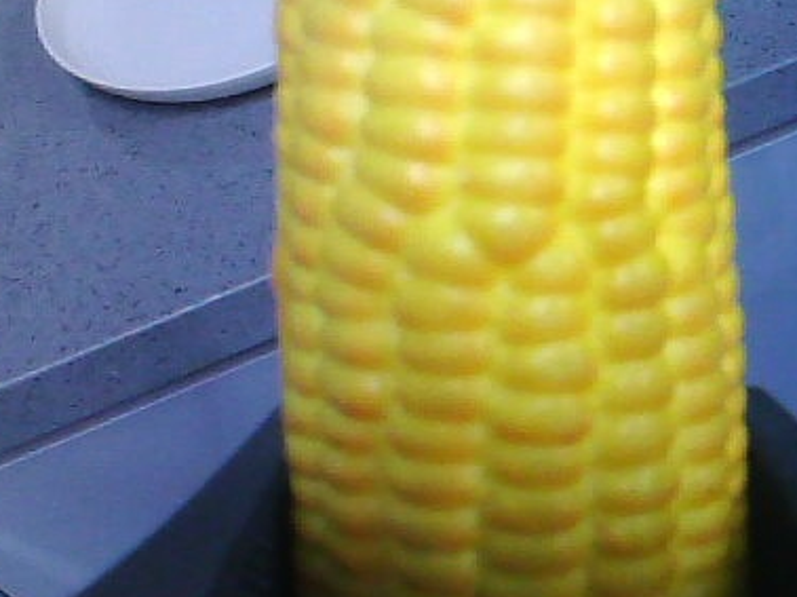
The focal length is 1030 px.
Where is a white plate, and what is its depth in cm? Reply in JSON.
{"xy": [154, 5], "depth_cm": 58.5}
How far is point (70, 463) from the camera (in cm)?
50.8
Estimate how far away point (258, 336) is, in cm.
48.3
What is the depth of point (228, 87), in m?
0.51
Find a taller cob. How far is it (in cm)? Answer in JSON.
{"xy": [511, 325], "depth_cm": 8.6}
